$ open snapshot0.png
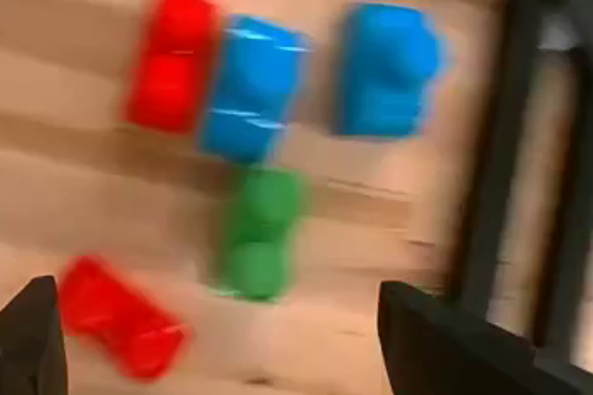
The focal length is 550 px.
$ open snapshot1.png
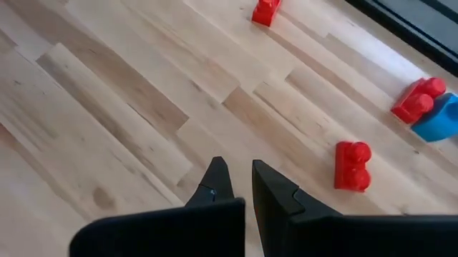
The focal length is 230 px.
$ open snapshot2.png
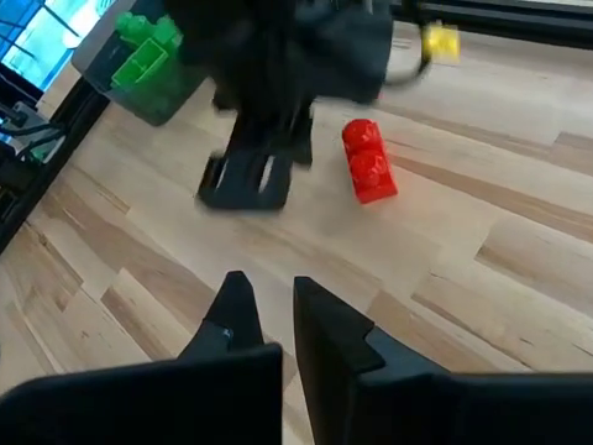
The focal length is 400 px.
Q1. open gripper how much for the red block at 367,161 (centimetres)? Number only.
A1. 3.0

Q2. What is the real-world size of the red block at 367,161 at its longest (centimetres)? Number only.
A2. 6.7

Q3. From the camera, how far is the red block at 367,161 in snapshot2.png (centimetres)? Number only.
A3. 31.3

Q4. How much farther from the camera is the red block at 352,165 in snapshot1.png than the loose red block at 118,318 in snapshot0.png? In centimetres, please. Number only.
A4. 4.8

